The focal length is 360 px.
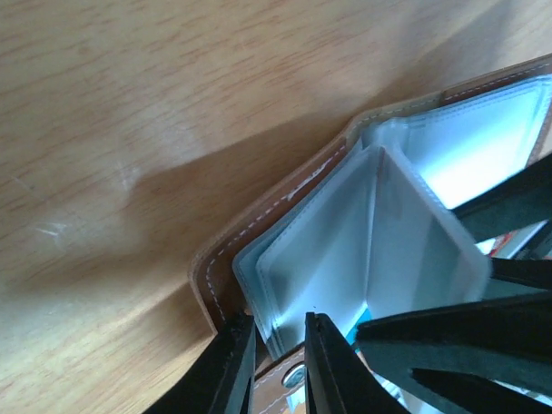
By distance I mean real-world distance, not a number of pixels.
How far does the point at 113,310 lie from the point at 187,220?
31 millimetres

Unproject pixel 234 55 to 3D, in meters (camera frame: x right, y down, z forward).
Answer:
(-0.009, -0.033, 0.078)

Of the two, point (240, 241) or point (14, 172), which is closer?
point (14, 172)

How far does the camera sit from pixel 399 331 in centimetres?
8.4

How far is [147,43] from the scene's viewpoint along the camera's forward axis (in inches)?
2.60

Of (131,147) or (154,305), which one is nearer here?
(131,147)

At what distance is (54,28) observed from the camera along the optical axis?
0.06 meters

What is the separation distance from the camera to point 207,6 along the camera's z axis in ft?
0.23

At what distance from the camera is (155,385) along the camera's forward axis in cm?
11.8

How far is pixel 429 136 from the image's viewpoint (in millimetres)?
123

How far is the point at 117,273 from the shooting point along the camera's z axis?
0.09 m

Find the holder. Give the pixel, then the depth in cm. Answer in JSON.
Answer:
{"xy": [298, 254], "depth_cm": 10.8}

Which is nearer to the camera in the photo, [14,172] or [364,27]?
[14,172]

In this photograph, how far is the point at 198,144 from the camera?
8.3 centimetres

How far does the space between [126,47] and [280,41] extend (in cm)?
3.5

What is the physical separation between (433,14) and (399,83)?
2.2cm

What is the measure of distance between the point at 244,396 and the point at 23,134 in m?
0.08

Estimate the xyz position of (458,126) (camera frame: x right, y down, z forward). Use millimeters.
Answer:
(66, -29, 127)
